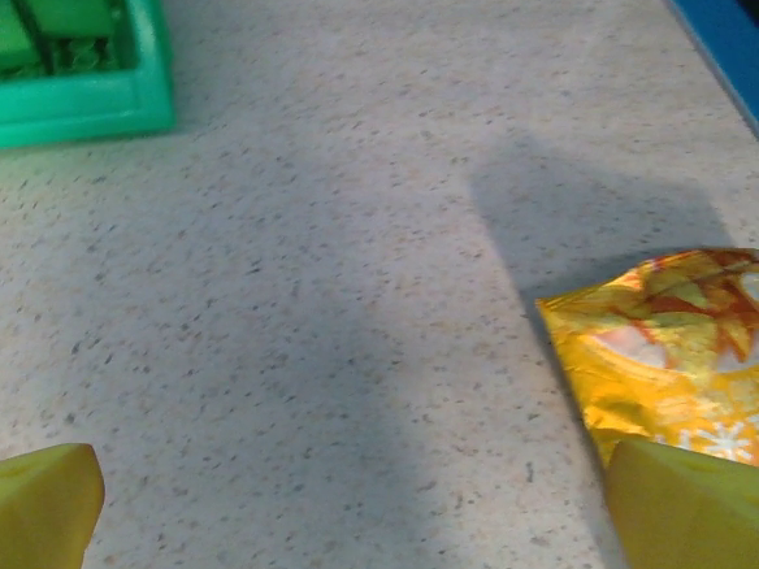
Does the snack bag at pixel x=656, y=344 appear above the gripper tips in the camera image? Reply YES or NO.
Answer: YES.
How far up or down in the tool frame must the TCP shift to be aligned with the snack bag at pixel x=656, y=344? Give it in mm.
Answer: down 44
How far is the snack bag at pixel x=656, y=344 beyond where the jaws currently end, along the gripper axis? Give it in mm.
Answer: 109
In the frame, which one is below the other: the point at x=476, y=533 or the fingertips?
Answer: The point at x=476, y=533.
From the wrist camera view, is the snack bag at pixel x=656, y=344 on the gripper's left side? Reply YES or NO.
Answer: NO.
